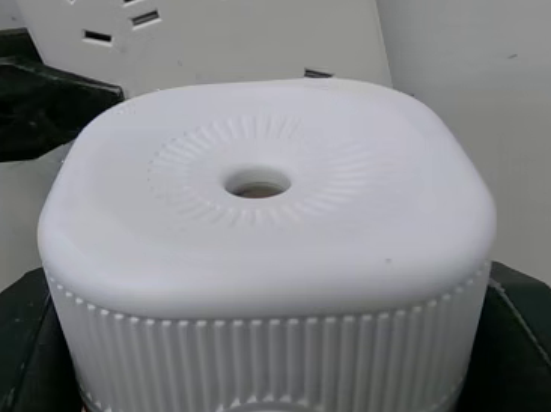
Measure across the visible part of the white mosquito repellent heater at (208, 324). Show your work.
True span ≈ 5.0 cm
Edges: (62, 324), (476, 324)
Span in pixels = 476 − 62 = 414 px
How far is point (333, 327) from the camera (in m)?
0.061
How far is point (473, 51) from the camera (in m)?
0.180
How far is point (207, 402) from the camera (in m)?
0.066
